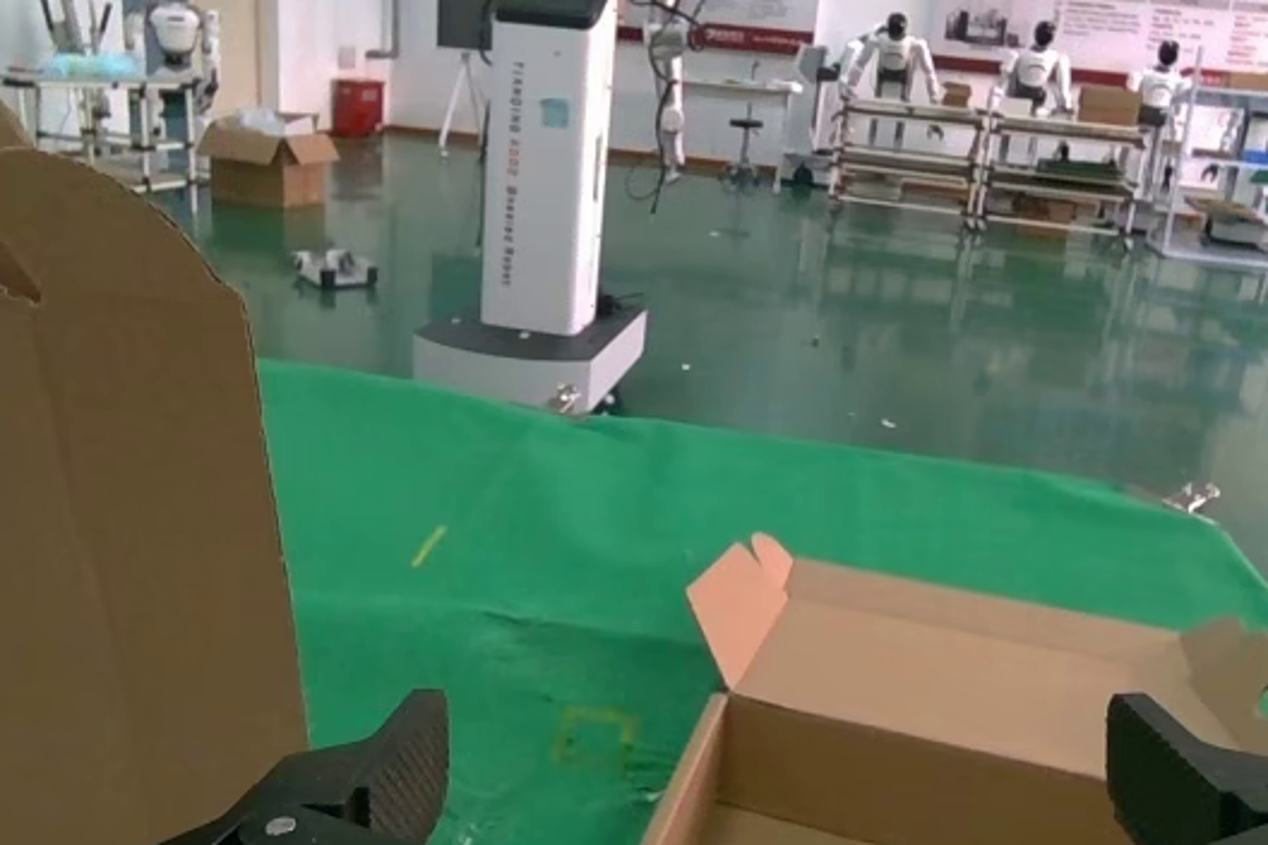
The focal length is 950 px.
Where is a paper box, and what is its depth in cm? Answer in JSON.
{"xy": [260, 169], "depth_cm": 472.0}
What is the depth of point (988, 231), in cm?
577.7
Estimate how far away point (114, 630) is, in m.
0.24
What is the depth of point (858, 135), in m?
6.34
